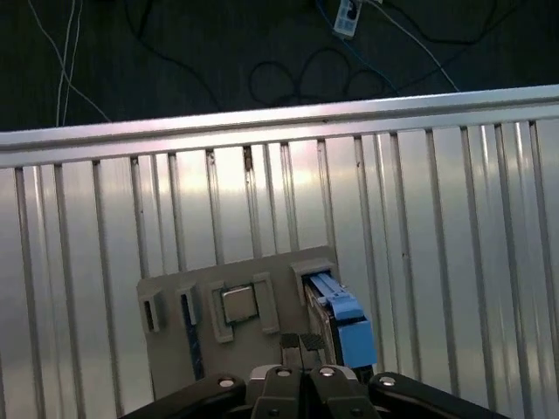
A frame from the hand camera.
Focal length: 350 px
Camera-to-small square chip at (238,304) range? (in inches)
Answer:
~13.7 inches
Please estimate how far the disk at (336,326) lies from the small square chip at (238,304). (in inches)
Answer:
~6.2 inches
Ignore everything else; how wide is the small square chip at (238,304)? (in inches)
Answer:
~1.2 inches
Where along the depth axis is the holder at (175,350), counting from the camera? (in inches)
Answer:
~13.9 inches
